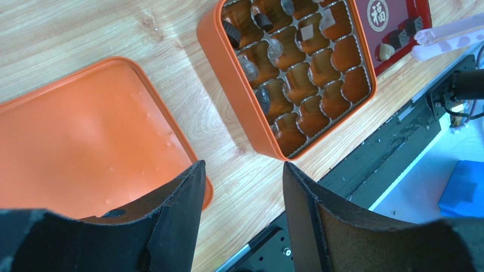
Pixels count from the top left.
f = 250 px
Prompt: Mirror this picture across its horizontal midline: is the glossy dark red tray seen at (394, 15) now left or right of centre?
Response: Right

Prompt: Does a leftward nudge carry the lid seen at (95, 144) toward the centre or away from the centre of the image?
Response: Away from the centre

